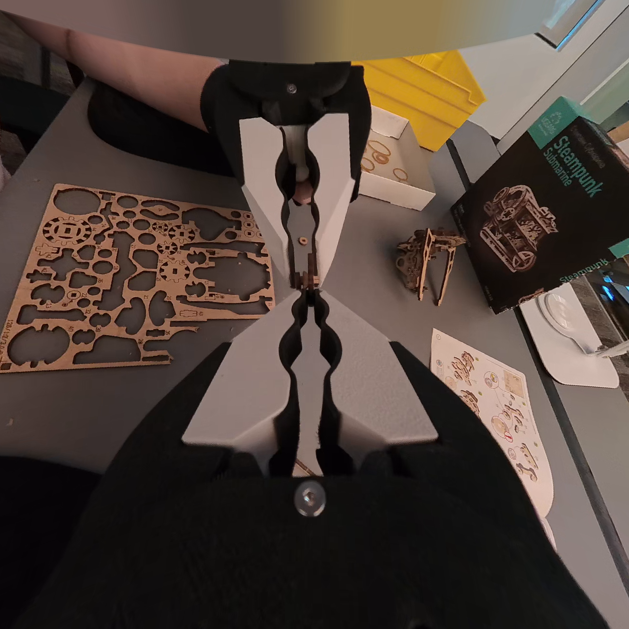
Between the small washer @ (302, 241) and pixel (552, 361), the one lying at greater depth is pixel (552, 361).
